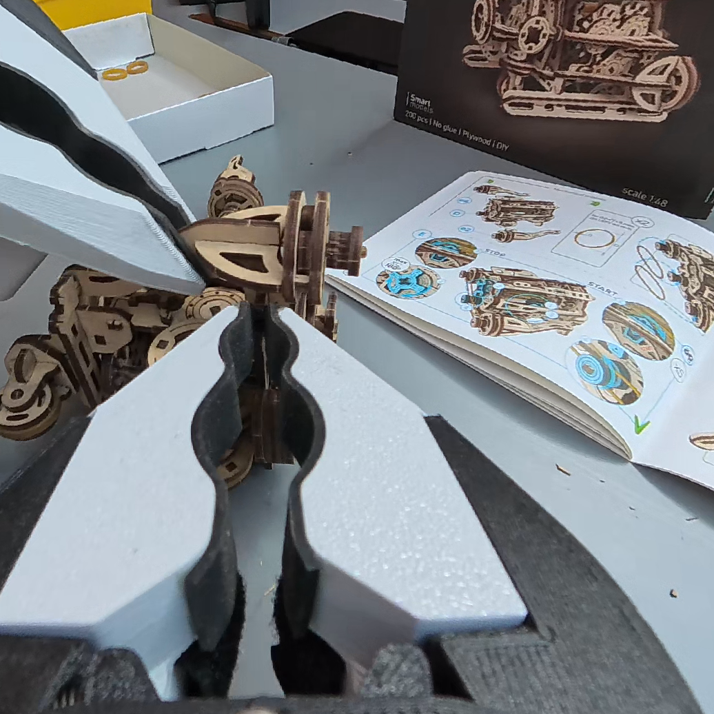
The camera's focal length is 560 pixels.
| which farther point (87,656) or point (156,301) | point (156,301) |
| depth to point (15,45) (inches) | 5 |
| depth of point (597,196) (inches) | 13 |
